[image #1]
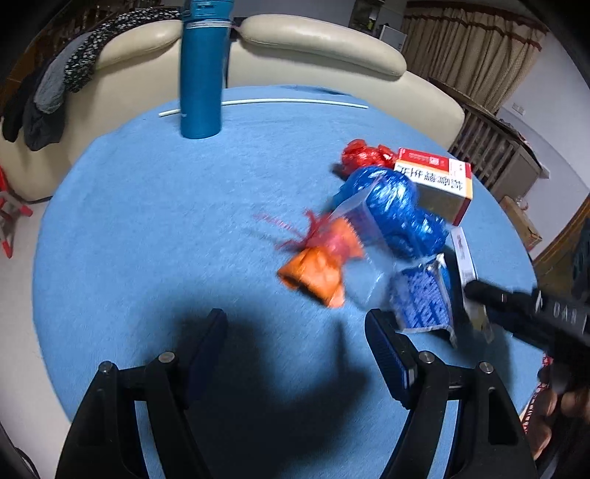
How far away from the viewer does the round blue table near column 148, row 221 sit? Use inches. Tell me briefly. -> About 6.5 inches.
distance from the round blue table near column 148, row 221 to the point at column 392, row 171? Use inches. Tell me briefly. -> It comes to 8.3 inches.
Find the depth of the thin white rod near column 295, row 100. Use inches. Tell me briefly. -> Roughly 17.2 inches from the viewpoint.
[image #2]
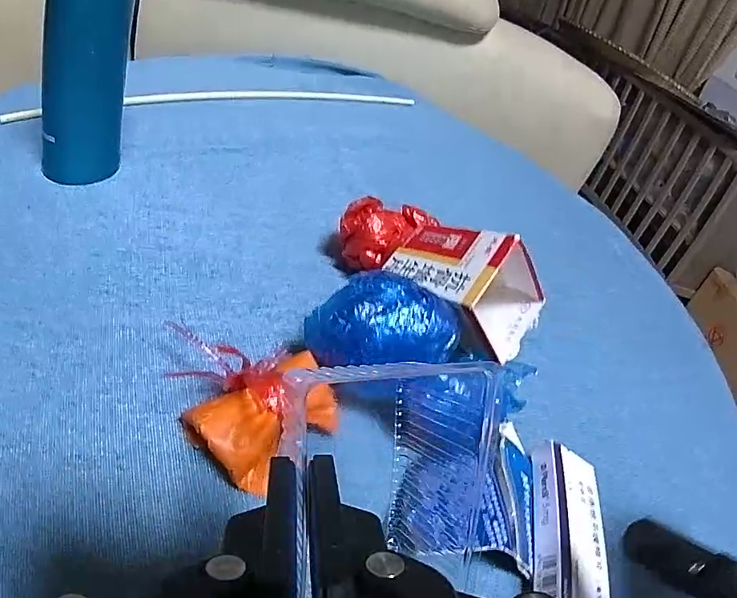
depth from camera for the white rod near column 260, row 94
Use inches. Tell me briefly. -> Roughly 21.2 inches from the viewpoint.
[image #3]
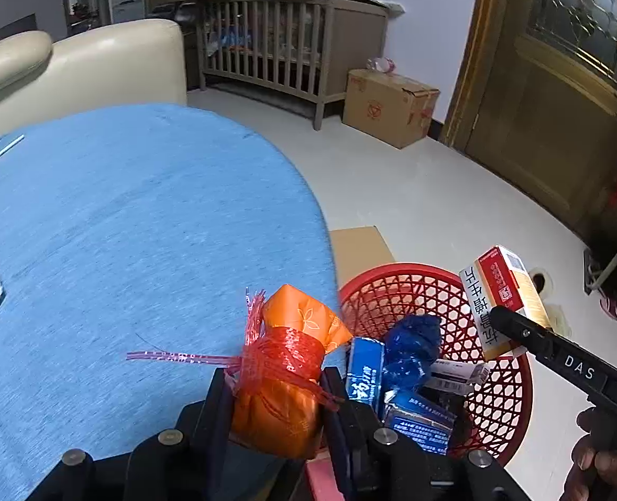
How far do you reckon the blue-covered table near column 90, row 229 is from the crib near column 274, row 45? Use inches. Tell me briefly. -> Straight line: 76.1 inches.
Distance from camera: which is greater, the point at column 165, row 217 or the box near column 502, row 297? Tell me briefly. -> Probably the point at column 165, row 217.
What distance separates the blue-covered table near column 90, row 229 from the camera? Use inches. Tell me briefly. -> I'd estimate 10.7 inches.
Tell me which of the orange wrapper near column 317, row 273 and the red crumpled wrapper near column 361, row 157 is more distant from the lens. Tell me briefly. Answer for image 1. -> The red crumpled wrapper, it's more distant.
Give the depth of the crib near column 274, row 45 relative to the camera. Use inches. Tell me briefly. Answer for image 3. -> 67.9 inches or so.
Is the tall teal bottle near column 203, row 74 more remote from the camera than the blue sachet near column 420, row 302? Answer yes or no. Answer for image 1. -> Yes.
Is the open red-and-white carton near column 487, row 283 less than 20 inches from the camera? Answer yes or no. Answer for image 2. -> Yes.
